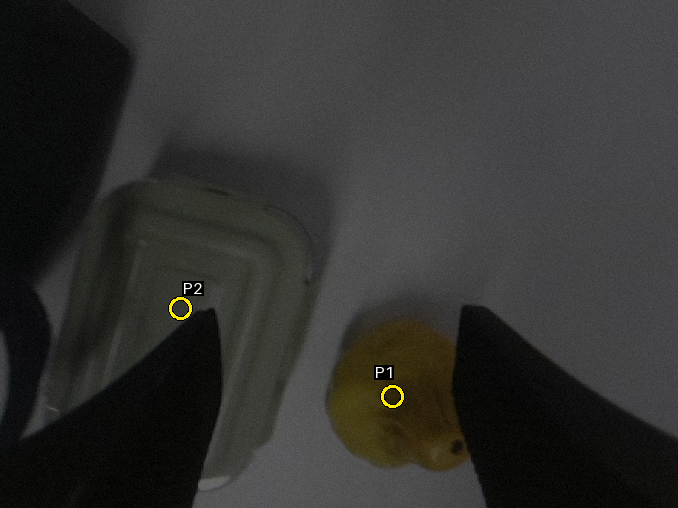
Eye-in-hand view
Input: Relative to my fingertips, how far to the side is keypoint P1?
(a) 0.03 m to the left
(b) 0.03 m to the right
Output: (b) 0.03 m to the right
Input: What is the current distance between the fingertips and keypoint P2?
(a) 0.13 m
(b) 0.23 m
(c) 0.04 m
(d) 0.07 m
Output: (a) 0.13 m
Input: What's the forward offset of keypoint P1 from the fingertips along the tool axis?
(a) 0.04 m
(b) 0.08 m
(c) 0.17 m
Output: (b) 0.08 m
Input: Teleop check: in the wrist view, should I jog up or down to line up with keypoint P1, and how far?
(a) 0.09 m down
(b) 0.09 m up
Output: (a) 0.09 m down
